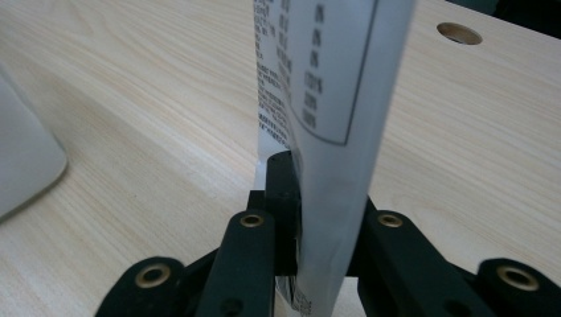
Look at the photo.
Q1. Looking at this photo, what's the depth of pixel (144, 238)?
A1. around 14.1 centimetres

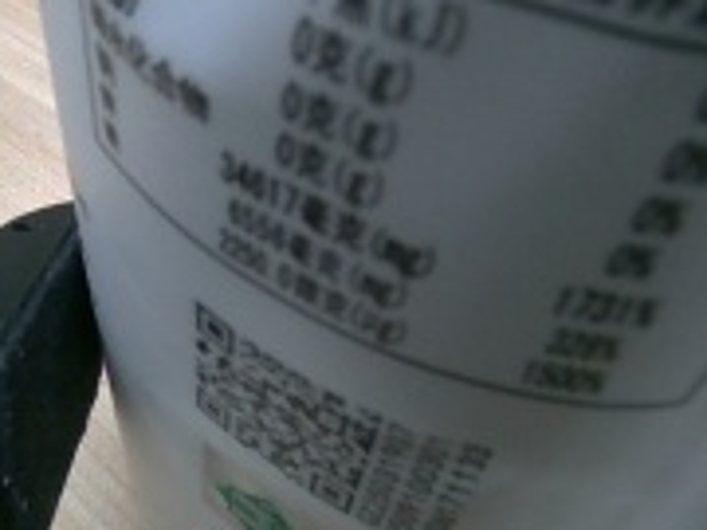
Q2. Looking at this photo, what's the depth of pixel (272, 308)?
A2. around 4.5 centimetres

